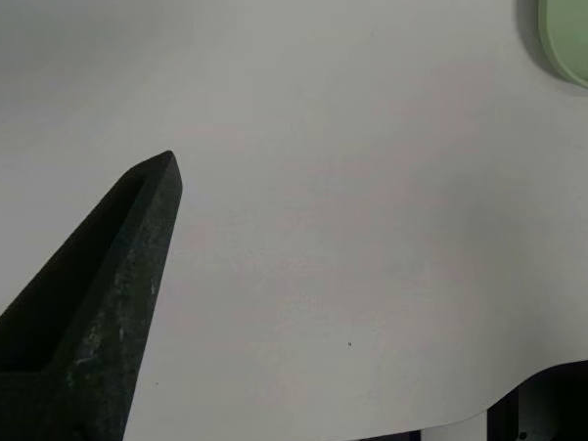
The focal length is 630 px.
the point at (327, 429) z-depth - 32 cm.
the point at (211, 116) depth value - 28 cm.
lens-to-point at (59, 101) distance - 27 cm.
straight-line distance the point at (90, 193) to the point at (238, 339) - 9 cm.
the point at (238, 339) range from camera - 30 cm.
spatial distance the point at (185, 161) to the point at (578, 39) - 19 cm.
